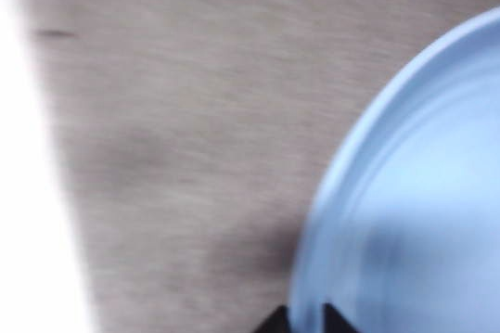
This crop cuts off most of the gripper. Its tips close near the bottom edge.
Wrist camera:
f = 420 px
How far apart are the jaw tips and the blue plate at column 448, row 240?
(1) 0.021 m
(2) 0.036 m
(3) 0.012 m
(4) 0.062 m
(4)
